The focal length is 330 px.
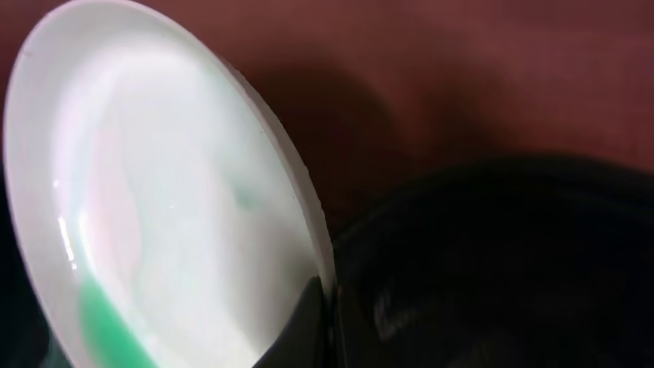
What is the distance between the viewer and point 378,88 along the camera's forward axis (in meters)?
0.267

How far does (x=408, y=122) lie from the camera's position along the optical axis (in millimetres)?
256

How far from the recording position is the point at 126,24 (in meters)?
0.114

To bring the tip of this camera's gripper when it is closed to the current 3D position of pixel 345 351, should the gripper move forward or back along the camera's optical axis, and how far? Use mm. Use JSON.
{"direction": "back", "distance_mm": 37}

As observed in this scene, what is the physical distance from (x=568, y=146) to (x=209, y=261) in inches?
9.94

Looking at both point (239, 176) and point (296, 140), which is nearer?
point (239, 176)

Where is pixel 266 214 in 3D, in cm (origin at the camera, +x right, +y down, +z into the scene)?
(-1.9, 1.0, 10.7)

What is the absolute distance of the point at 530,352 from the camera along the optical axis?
0.197 metres

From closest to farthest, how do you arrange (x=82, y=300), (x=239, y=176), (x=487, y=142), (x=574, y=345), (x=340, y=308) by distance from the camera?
(x=340, y=308) < (x=239, y=176) < (x=82, y=300) < (x=574, y=345) < (x=487, y=142)

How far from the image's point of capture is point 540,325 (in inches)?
7.93

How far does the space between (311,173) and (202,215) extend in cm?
13.9

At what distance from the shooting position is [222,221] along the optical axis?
0.373 ft

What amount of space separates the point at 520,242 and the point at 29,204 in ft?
0.890

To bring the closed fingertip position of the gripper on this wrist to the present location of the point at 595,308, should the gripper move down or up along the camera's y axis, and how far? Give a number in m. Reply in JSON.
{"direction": "down", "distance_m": 0.042}

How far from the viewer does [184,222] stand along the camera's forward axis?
12.0 cm

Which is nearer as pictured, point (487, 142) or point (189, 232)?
point (189, 232)

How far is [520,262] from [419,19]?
209 mm

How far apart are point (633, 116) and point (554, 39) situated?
0.268 ft

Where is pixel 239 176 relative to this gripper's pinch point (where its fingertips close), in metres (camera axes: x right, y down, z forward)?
(-0.027, -0.037, 0.014)

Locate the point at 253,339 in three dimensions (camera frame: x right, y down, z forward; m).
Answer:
(-0.024, 0.055, 0.115)

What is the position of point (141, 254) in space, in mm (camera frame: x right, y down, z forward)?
(-72, 28, 130)

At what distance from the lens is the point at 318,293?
0.080 metres

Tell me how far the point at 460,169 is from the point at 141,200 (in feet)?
0.627

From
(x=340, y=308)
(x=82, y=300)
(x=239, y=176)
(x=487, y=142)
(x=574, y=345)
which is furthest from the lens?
(x=487, y=142)

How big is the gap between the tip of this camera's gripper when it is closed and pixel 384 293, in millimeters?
129

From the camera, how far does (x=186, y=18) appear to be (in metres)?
0.311

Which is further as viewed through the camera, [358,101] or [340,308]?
[358,101]
